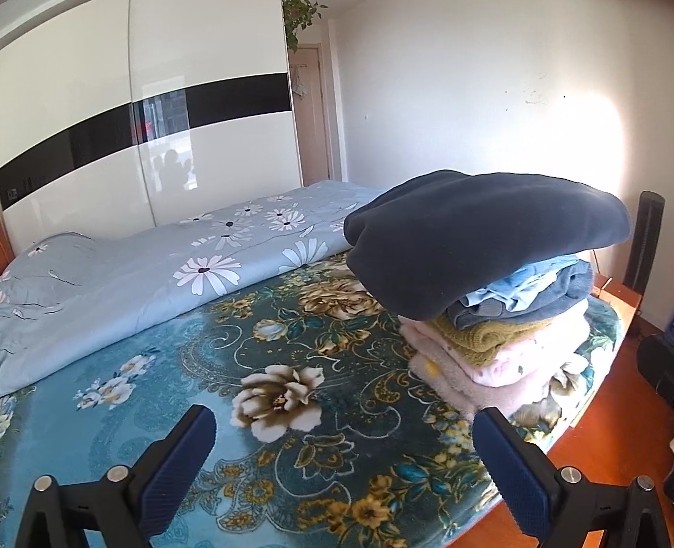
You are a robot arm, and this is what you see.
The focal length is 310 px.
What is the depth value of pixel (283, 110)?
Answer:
189.1cm
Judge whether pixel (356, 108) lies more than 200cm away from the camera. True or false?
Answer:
true
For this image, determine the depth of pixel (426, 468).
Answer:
32.3cm
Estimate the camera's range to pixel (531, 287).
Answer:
33.2cm
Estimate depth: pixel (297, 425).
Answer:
41.1cm
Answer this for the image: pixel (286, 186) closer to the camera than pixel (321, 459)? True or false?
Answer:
false
